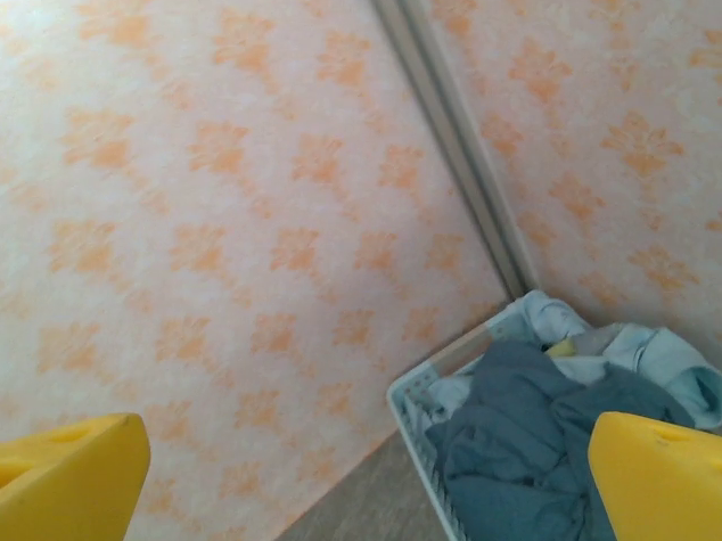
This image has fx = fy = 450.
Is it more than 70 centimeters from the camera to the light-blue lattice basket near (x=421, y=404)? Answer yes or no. No.
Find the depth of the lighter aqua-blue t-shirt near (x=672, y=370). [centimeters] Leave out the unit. 37.0
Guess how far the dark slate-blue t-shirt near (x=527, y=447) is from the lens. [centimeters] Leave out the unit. 40.2
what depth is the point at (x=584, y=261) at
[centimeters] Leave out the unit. 47.2
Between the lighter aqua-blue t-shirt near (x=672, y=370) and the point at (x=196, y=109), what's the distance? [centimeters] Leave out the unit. 45.9
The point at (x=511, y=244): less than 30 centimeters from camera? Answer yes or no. No.
